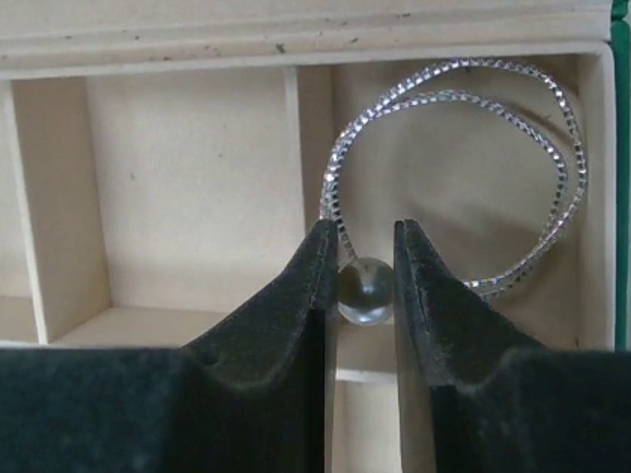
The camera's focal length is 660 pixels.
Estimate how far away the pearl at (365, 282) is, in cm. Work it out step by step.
True size ≈ 1.5 cm
Endpoints: (365, 257), (365, 325)
Size in the image = 325 − 257 = 68 px
Distance = focal length × true size / size in the image = 660 × 1.5 / 68 = 14.6 cm
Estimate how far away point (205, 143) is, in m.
0.198
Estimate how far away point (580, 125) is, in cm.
15.4
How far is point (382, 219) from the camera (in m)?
0.175
